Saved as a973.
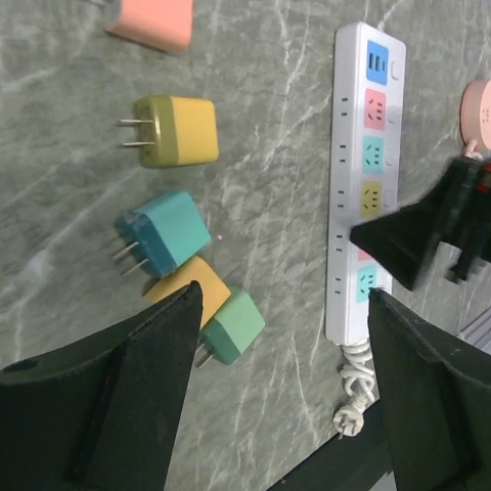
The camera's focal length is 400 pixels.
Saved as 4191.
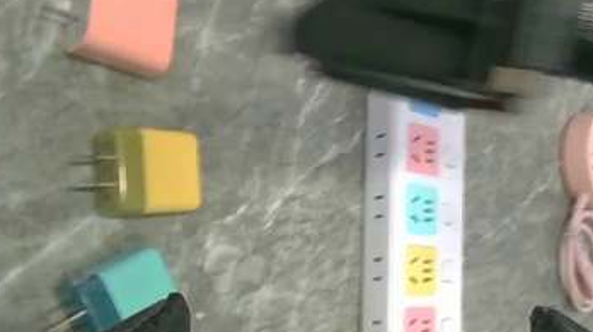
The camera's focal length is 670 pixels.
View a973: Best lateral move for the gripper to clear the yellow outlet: left.
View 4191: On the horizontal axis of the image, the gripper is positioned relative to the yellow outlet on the left.
